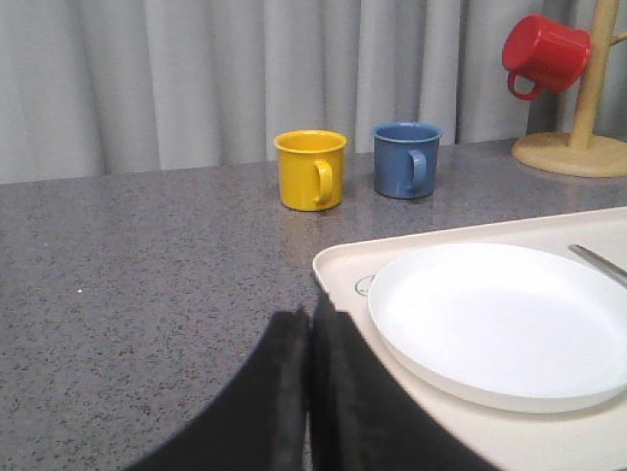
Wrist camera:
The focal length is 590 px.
### What distance separates the surface at (461, 193) from the camera (cm)?
65.7 cm

### At what distance from the camera does the surface at (145, 182) appear (cm)?
70.6 cm

### Quick one: the surface at (518, 282) or the surface at (118, 193), which is farther out from the camera?
the surface at (118, 193)

### Could you estimate how far the surface at (327, 117) is from the camera (cm)?
79.6 cm

### What distance is there between the surface at (160, 60) and the surface at (118, 193) (cm)?
16.5 cm

